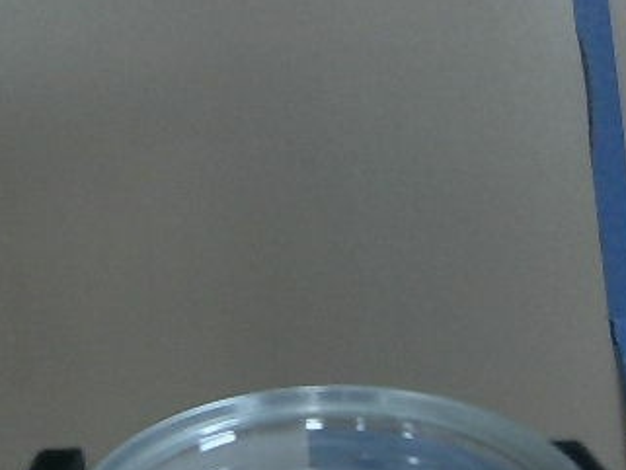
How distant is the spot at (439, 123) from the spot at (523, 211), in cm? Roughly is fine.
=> approximately 3cm
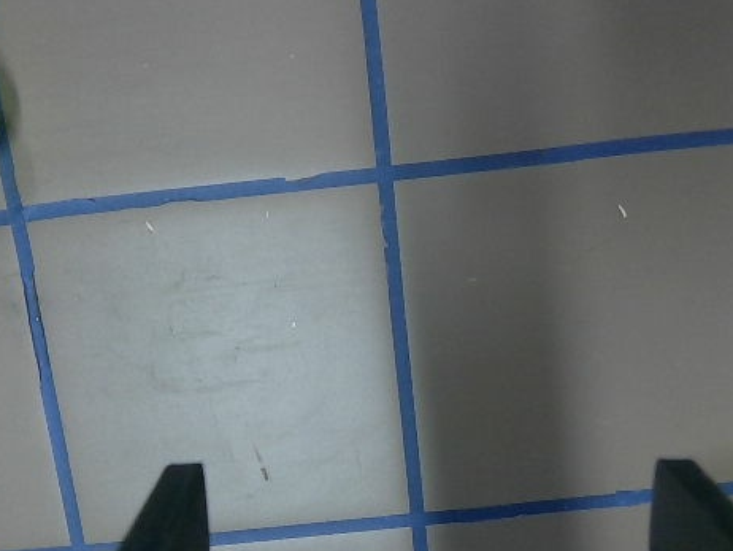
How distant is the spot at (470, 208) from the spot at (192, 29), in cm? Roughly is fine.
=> approximately 20cm
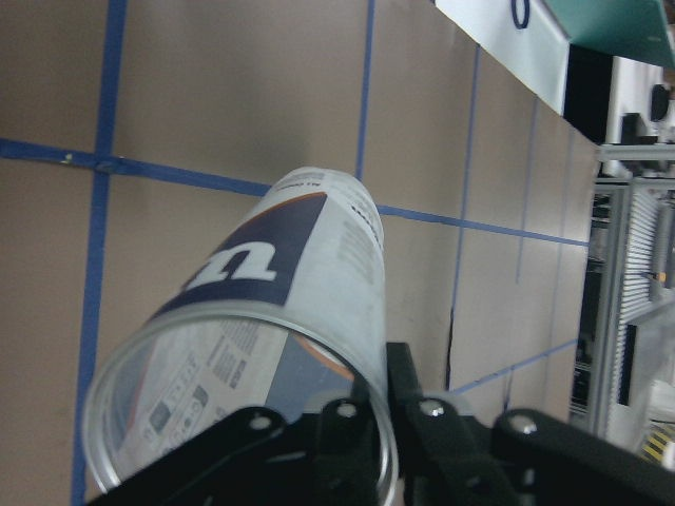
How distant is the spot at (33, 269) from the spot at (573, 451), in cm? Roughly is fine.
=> approximately 26cm
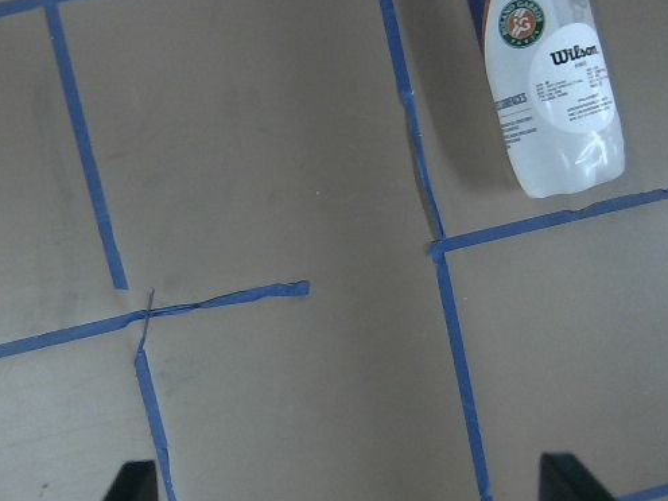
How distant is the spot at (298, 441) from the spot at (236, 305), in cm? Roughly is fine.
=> approximately 12cm
